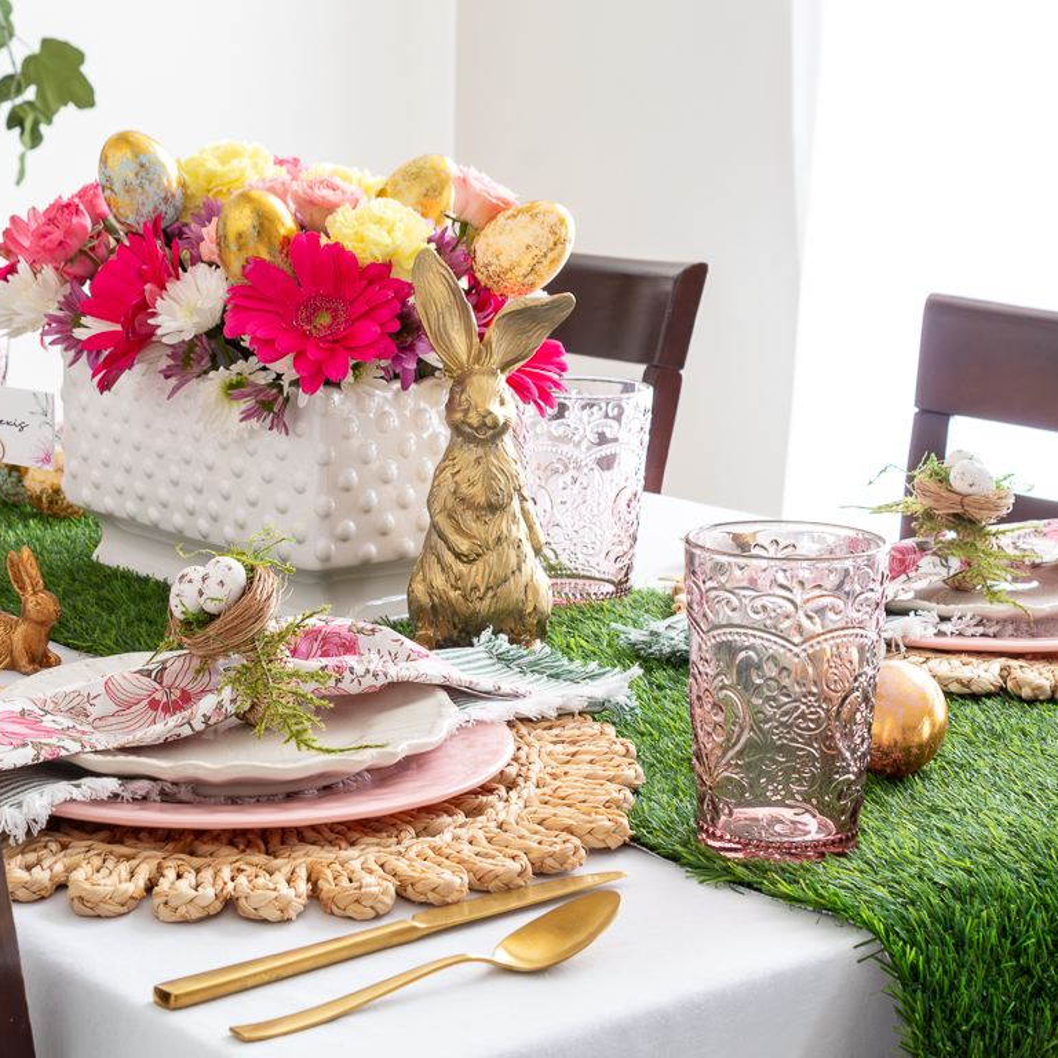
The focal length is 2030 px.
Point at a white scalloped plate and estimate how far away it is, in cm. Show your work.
Position in the image: (285, 763)
Endpoints: (69, 759), (459, 717)
Span in pixels = sqrt((459 - 69)^2 + (759 - 717)^2) = 392 px
True span: about 21.6 cm
Distance = focal length * true span / span in pixels = 2030 * 21.6 / 392 = 111.9 cm
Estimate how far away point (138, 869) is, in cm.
102.8
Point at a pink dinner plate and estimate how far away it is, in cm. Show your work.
Position in the image: (334, 805)
Endpoints: (54, 813), (511, 758)
Span in pixels = sqrt((511 - 54)^2 + (813 - 758)^2) = 460 px
True span: about 24.6 cm
Distance = focal length * true span / span in pixels = 2030 * 24.6 / 460 = 108.6 cm
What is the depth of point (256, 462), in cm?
144.9
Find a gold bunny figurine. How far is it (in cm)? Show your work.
Position in the image: (480, 474)
Endpoints: (434, 251), (480, 633)
Span in pixels = sqrt((480 - 434)^2 + (633 - 251)^2) = 385 px
True span: about 24.6 cm
Distance = focal length * true span / span in pixels = 2030 * 24.6 / 385 = 129.7 cm
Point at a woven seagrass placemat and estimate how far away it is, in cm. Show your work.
Position in the image: (360, 857)
Endpoints: (15, 896), (631, 801)
Span in pixels = sqrt((631 - 15)^2 + (896 - 801)^2) = 623 px
True span: about 32.1 cm
Distance = focal length * true span / span in pixels = 2030 * 32.1 / 623 = 104.6 cm
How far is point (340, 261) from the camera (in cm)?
133.2
